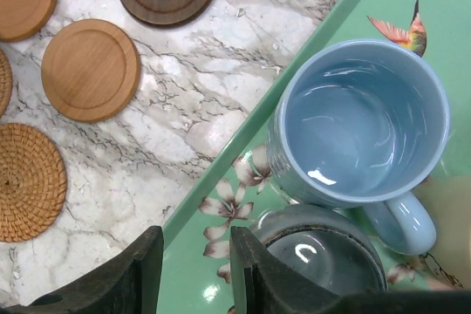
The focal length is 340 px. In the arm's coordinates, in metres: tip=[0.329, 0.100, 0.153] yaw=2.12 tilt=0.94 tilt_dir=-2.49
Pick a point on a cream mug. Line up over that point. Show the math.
Cream mug: pixel (455, 201)
Where the gripper would land: (222, 219)
Gap right in the image ~ 0.140 m
Gap up in the image ~ 0.013 m
Image right, in the arm's axes = (cos(yaw), sin(yaw)) = (cos(2.12), sin(2.12)) = (-0.522, 0.853)
Image up, in the arm's axes = (-sin(yaw), cos(yaw)) = (-0.853, -0.522)
Move = gap right * image right + gap up * image up = 0.140 * (-0.522, 0.853) + 0.013 * (-0.853, -0.522) = (-0.084, 0.113) m
Target = tip + move = (0.329, 0.100) + (-0.084, 0.113) = (0.245, 0.213) m
Length of the move = sqrt((-0.084)**2 + 0.113**2) = 0.141 m
Lined up before the move (within 0.02 m)? 0.141 >= 0.02, so no
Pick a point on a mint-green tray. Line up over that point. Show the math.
Mint-green tray: pixel (195, 301)
Where the gripper would land: (222, 219)
Gap right in the image ~ -0.023 m
Gap up in the image ~ -0.068 m
Image right, in the arm's axes = (cos(yaw), sin(yaw)) = (cos(2.12), sin(2.12)) = (-0.522, 0.853)
Image up, in the arm's axes = (-sin(yaw), cos(yaw)) = (-0.853, -0.522)
Move = gap right * image right + gap up * image up = -0.023 * (-0.522, 0.853) + (-0.068) * (-0.853, -0.522) = (0.070, 0.016) m
Target = tip + move = (0.329, 0.100) + (0.070, 0.016) = (0.399, 0.116) m
Length of the move = sqrt(0.070**2 + 0.016**2) = 0.072 m
Lined up before the move (within 0.02 m)? 0.072 >= 0.02, so no
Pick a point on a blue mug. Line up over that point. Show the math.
Blue mug: pixel (358, 131)
Where the gripper would land: (222, 219)
Gap right in the image ~ 0.107 m
Gap up in the image ~ 0.068 m
Image right, in the arm's axes = (cos(yaw), sin(yaw)) = (cos(2.12), sin(2.12)) = (-0.522, 0.853)
Image up, in the arm's axes = (-sin(yaw), cos(yaw)) = (-0.853, -0.522)
Move = gap right * image right + gap up * image up = 0.107 * (-0.522, 0.853) + 0.068 * (-0.853, -0.522) = (-0.114, 0.056) m
Target = tip + move = (0.329, 0.100) + (-0.114, 0.056) = (0.215, 0.156) m
Length of the move = sqrt((-0.114)**2 + 0.056**2) = 0.127 m
Lined up before the move (within 0.02 m)? 0.127 >= 0.02, so no
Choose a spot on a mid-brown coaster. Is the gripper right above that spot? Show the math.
Mid-brown coaster: pixel (11, 183)
Where the gripper would land: (222, 219)
Gap right in the image ~ -0.189 m
Gap up in the image ~ 0.032 m
Image right, in the arm's axes = (cos(yaw), sin(yaw)) = (cos(2.12), sin(2.12)) = (-0.522, 0.853)
Image up, in the arm's axes = (-sin(yaw), cos(yaw)) = (-0.853, -0.522)
Move = gap right * image right + gap up * image up = -0.189 * (-0.522, 0.853) + 0.032 * (-0.853, -0.522) = (0.071, -0.178) m
Target = tip + move = (0.329, 0.100) + (0.071, -0.178) = (0.400, -0.078) m
Length of the move = sqrt(0.071**2 + (-0.178)**2) = 0.192 m
Lined up (within 0.02 m)? 0.192 >= 0.02, so no
